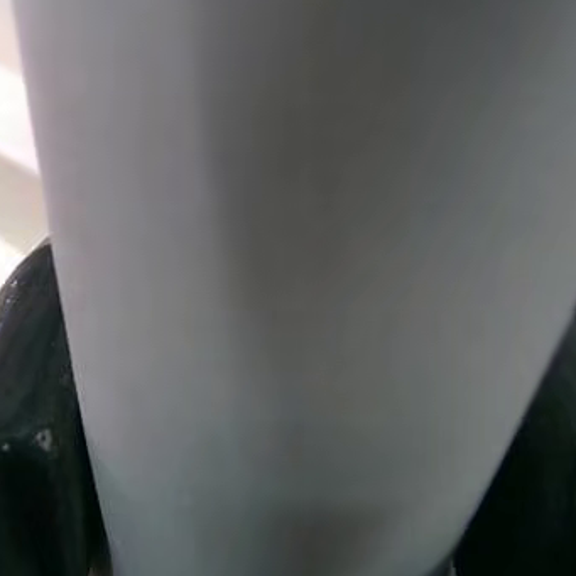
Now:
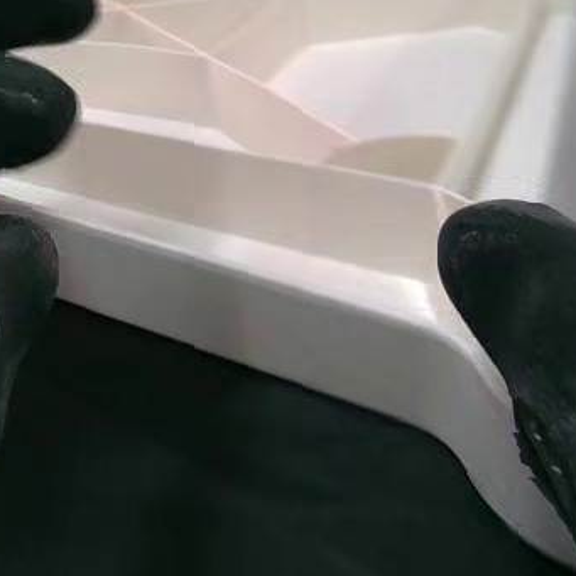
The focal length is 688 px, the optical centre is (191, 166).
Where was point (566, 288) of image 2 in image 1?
on the gripper
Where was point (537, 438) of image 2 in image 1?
on the gripper
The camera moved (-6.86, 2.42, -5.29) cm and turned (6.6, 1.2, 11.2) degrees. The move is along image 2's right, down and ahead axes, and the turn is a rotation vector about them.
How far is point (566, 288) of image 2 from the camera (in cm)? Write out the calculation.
Match in image 1: it moves with the camera, so can't triangulate
Depth ~ 7.3 cm
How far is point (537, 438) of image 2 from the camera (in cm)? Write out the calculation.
Match in image 1: it moves with the camera, so can't triangulate
Depth ~ 7.5 cm
